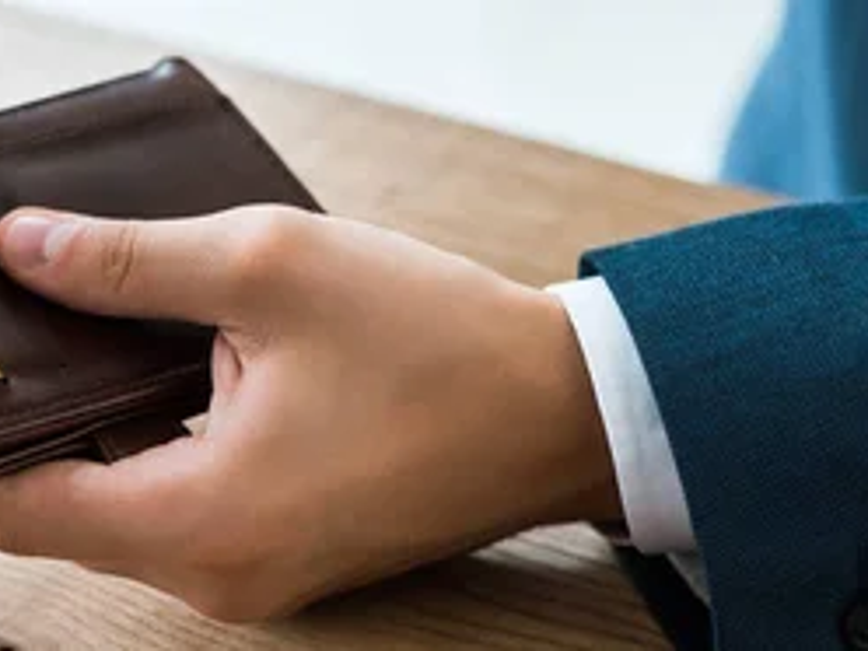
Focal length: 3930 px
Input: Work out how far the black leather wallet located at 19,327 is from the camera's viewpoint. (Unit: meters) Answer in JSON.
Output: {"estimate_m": 1.29}
